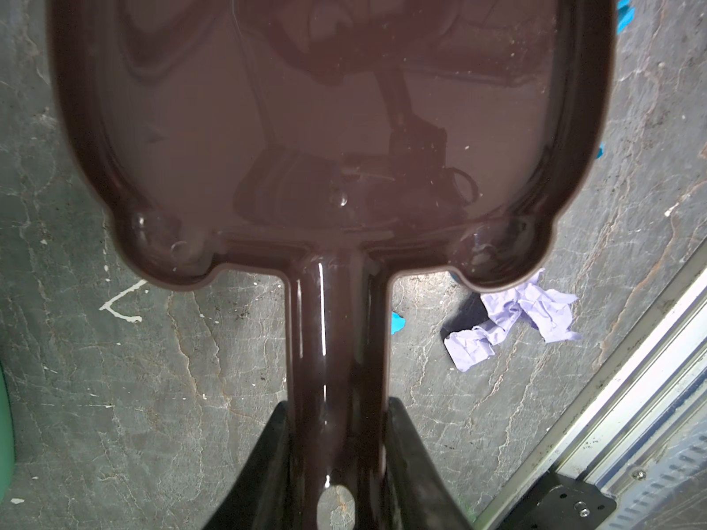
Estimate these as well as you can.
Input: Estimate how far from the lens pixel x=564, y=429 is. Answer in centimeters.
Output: 24.9 centimeters
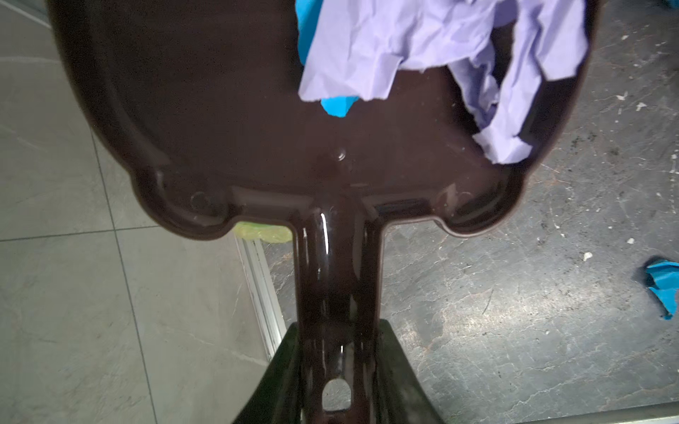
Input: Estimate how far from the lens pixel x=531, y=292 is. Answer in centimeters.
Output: 34.6 centimeters
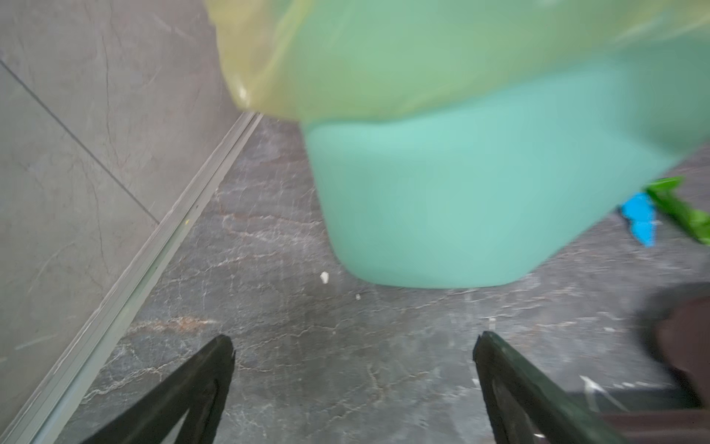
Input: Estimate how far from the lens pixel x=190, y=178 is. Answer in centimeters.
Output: 36.3 centimeters
